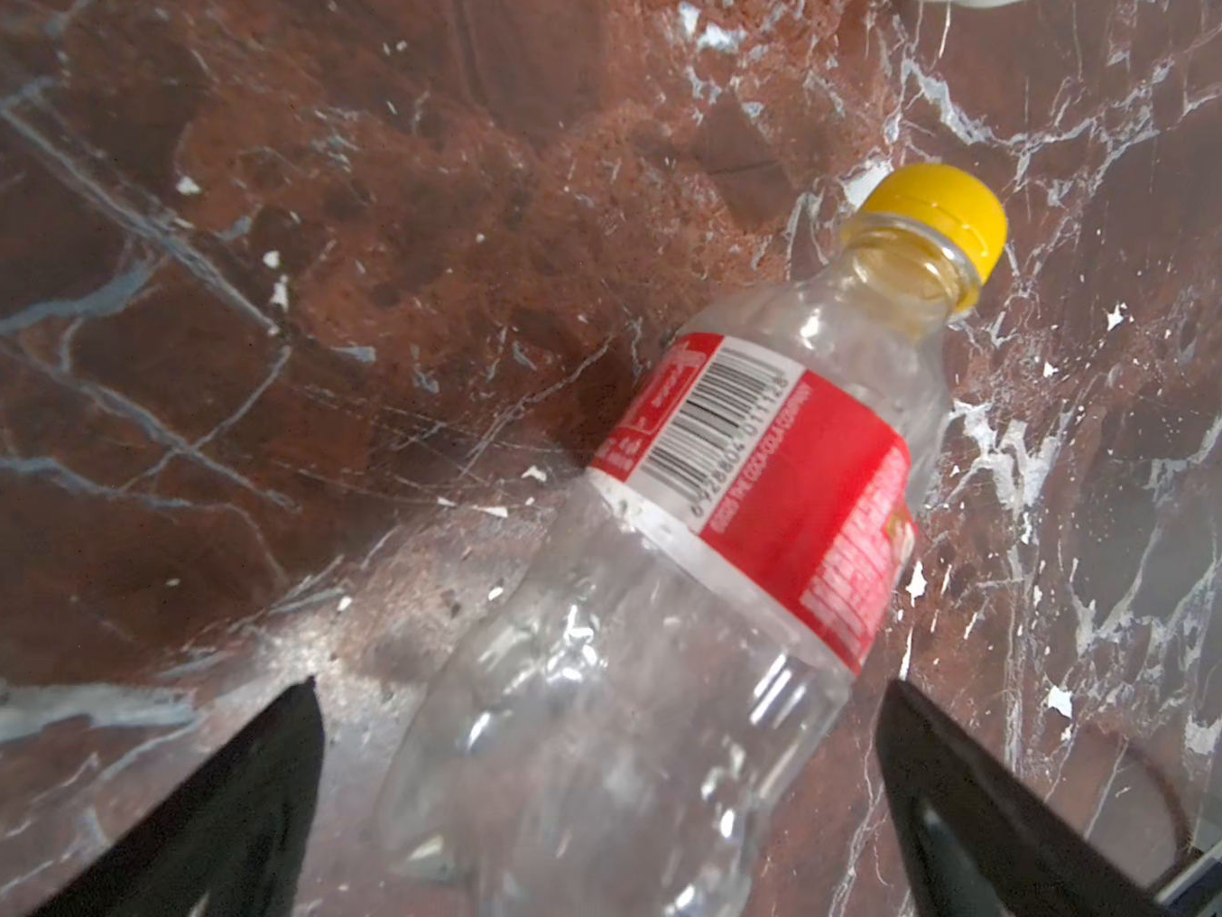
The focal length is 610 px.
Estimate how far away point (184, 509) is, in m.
0.10
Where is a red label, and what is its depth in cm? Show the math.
Position in the image: (743, 445)
Endpoints: (725, 559), (852, 397)
Apparent span = √((852 − 725)² + (559 − 397)²) = 206 px
Actual span ≈ 3.4 cm
Distance = focal length × actual span / apparent span = 610 × 3.4 / 206 = 10.1 cm
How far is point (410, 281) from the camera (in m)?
0.12
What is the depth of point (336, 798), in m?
0.12
